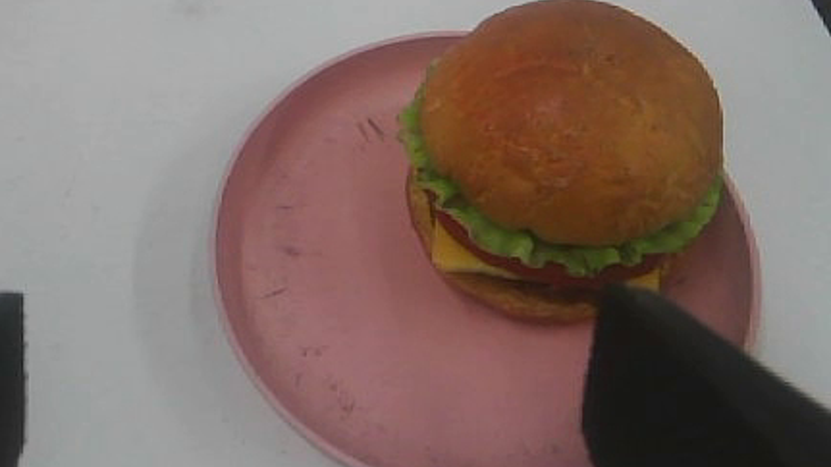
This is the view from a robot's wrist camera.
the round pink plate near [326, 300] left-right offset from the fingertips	right 1.3 cm
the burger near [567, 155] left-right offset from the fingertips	right 9.0 cm
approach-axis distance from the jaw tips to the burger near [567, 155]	18.8 cm
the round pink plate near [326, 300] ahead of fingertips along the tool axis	22.7 cm
